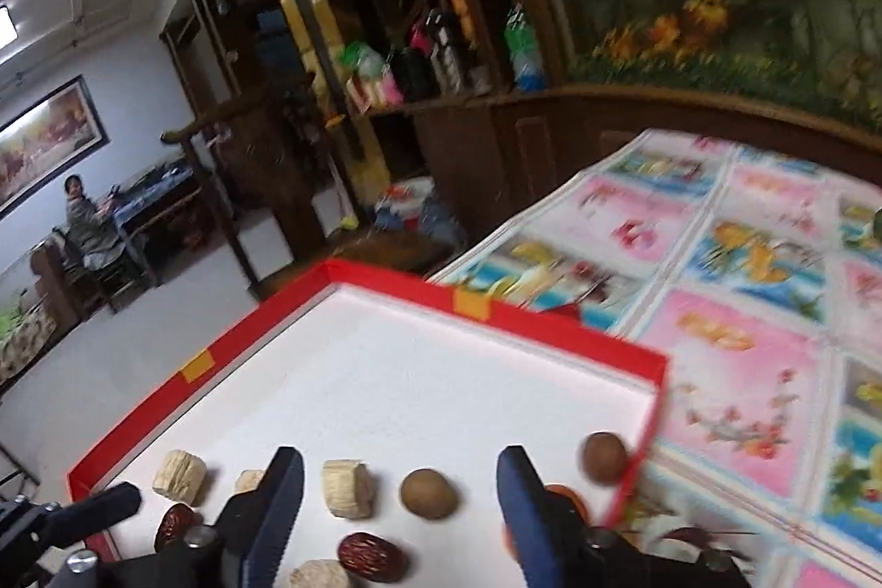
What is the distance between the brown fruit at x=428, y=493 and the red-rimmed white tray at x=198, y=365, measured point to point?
Roughly 18.6 centimeters.

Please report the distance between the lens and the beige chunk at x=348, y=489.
Roughly 16.8 centimeters.

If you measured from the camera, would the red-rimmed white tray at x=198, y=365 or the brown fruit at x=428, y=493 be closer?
The brown fruit.

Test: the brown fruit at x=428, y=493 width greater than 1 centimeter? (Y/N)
Y.

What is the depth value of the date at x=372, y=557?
Roughly 15.1 centimeters.

